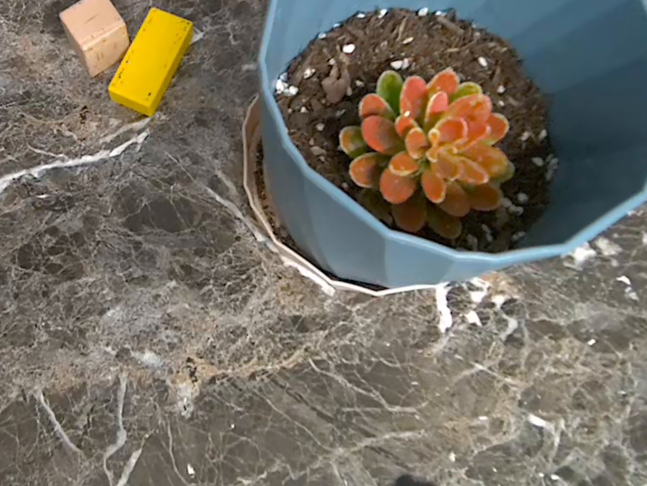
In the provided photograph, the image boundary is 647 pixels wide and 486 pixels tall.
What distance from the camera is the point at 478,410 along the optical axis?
1.050 feet

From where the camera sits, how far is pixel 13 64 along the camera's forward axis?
0.325 m

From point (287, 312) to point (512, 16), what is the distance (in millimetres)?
163

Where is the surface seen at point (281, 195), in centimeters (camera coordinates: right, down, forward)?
(-1.9, -1.9, 25.2)

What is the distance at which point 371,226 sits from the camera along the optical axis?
0.203m

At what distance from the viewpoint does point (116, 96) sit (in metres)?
0.318

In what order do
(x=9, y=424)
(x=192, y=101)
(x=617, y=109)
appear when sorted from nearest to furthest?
(x=617, y=109)
(x=9, y=424)
(x=192, y=101)

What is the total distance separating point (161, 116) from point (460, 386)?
0.202 m

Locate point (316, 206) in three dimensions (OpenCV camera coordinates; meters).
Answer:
(-0.005, -0.013, 0.222)

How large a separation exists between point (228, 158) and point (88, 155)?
0.081m

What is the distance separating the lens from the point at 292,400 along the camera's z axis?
0.305m

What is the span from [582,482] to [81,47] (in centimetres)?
31.5

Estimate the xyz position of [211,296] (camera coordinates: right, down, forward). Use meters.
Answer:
(-0.060, 0.026, 0.311)

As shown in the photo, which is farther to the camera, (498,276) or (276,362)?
(498,276)

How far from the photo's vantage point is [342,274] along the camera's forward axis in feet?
0.963

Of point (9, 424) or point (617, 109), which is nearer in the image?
point (617, 109)

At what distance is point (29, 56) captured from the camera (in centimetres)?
32.9

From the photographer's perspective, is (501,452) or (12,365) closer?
(12,365)

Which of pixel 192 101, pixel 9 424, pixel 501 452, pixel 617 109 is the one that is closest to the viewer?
pixel 617 109

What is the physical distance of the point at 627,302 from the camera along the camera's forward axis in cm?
34.7

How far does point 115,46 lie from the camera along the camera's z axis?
12.57 inches

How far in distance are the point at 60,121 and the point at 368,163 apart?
18.8cm

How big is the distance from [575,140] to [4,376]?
10.97 inches
